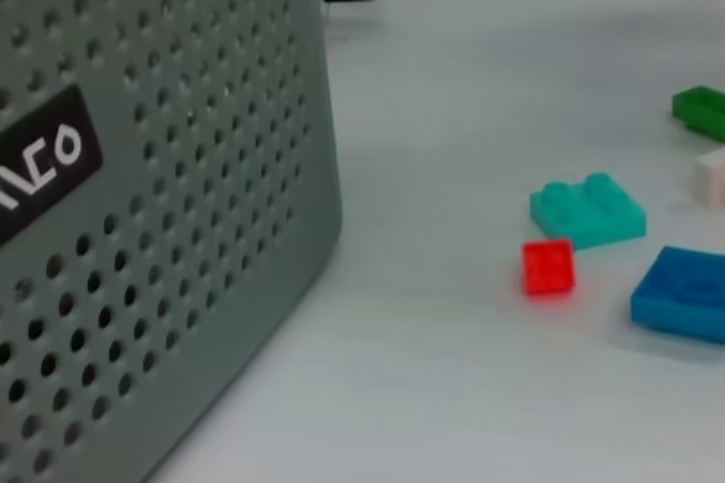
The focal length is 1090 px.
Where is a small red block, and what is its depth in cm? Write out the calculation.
Location: (550, 272)
Edge pixels: (547, 242), (550, 292)
Apparent size = sqrt((550 - 547)^2 + (292 - 242)^2) = 50 px
Real size ≈ 1.6 cm
Depth = focal length * real size / apparent size = 1090 * 1.6 / 50 = 34.9 cm
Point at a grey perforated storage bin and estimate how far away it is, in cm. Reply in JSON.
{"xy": [13, 308], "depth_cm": 23.7}
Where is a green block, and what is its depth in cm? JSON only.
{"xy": [709, 111], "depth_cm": 43.0}
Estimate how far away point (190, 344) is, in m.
0.299
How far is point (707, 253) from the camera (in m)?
0.339
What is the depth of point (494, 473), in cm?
28.7
